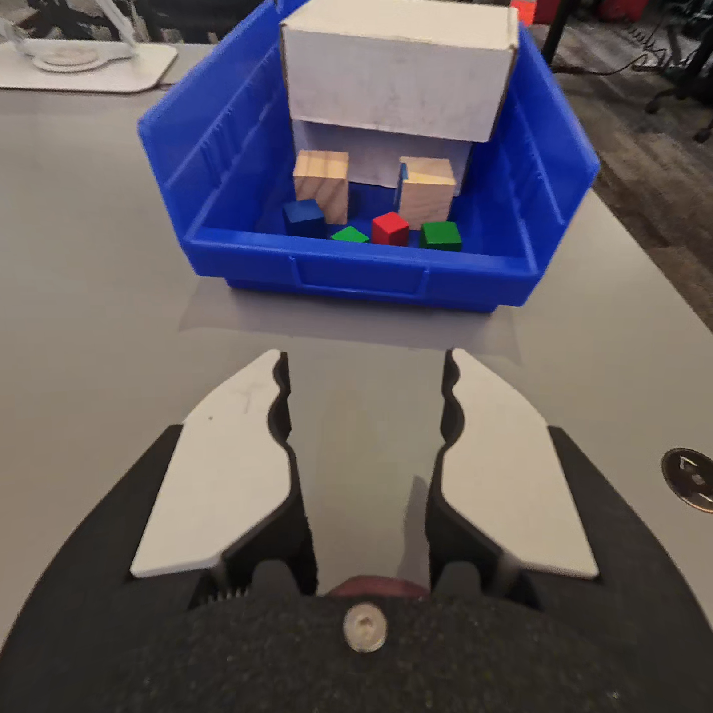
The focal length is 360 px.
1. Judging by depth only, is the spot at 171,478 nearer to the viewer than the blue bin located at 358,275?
Yes
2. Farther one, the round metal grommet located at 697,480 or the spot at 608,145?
spot at 608,145
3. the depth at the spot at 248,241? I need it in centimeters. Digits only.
21.0
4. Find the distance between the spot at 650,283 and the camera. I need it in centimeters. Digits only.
27.1
